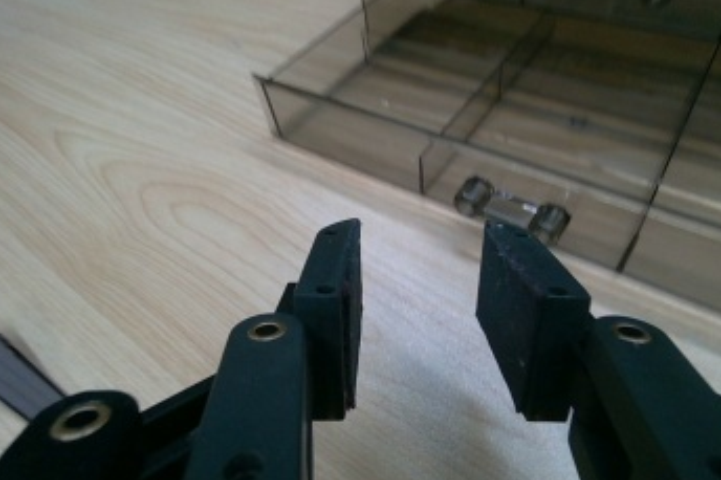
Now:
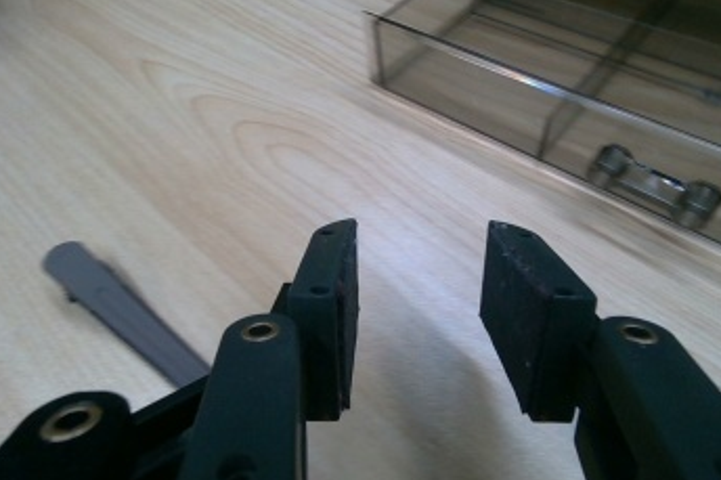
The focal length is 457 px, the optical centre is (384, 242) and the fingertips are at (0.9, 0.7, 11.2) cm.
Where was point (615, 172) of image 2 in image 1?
[477, 203]
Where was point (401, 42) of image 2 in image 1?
[292, 101]
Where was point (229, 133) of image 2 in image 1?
[135, 195]
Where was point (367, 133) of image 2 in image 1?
[266, 184]
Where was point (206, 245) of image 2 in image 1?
[106, 306]
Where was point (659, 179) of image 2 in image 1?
[516, 204]
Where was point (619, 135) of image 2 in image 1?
[481, 168]
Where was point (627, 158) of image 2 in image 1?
[488, 188]
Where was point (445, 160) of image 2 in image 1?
[337, 203]
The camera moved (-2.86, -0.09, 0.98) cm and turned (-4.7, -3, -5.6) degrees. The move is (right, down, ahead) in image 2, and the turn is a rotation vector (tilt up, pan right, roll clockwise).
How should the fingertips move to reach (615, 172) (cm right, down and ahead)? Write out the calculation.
In image 1: (477, 203)
Lens distortion: small
Without the rotation = (477, 203) rotated by (4.7, 3, 5.6) degrees = (509, 175)
Disparity in x = 509 - 615 = -106 px
Pixels from centre = 509 - 384 = 125 px
Depth = (focal length × move right - pixels from centre × move ahead) / disparity = (457 × (-2.86) - 125 × 0.98) / (-106) = (-1307.02 - 122.5) / (-106) = -1429.52 / (-106) = 13.5 cm
Right of the camera = (x - centre x) × depth / focal length = (615 - 384) × 13.5 / 457 = 6.8 cm
Down from the camera = (y - centre y) × depth / focal length = (172 - 242) × 13.5 / 457 = -2.1 cm
From the fingertips = (right, down, depth) - fingertips = (6.8, -2.1, 13.5) - (0.9, 0.7, 11.2) = (5.9, -2.8, 2.3) cm
Between the fingers? no
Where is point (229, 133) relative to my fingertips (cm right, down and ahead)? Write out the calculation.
In image 1: (135, 195)
Lens distortion: small
Without the rotation = (135, 195) rotated by (4.7, 3, 5.6) degrees = (169, 136)
Disparity in x = 169 - 229 = -60 px
Pixels from centre = 169 - 384 = -215 px
Depth = (focal length × move right - pixels from centre × move ahead) / disparity = (457 × (-2.86) - (-215) × 0.98) / (-60) = (-1307.02 - (-210.7)) / (-60) = -1096.32 / (-60) = 18.3 cm
Right of the camera = (x - centre x) × depth / focal length = (229 - 384) × 18.3 / 457 = -6.2 cm
Down from the camera = (y - centre y) × depth / focal length = (133 - 242) × 18.3 / 457 = -4.4 cm
From the fingertips = (right, down, depth) - fingertips = (-6.2, -4.4, 18.3) - (0.9, 0.7, 11.2) = (-7.1, -5.1, 7.1) cm
Between the fingers? no
